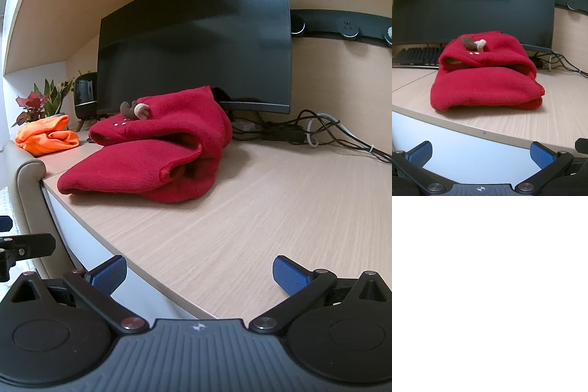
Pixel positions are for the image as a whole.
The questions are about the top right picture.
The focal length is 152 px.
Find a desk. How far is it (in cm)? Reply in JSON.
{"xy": [572, 113], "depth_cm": 28.4}
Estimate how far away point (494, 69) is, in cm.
27.7
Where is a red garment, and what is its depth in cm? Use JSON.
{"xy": [486, 76], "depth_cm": 26.0}
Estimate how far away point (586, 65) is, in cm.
57.8
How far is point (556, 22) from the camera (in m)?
0.551
